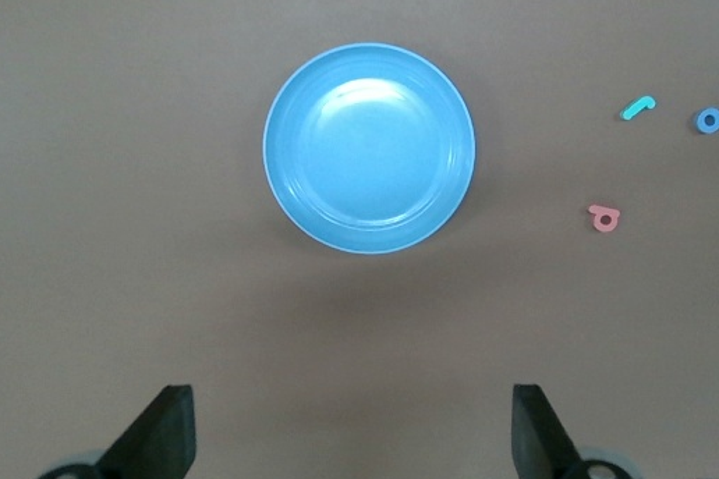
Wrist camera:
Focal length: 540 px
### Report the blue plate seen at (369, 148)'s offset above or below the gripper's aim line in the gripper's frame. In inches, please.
3 up

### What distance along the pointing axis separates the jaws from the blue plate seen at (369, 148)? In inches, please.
14

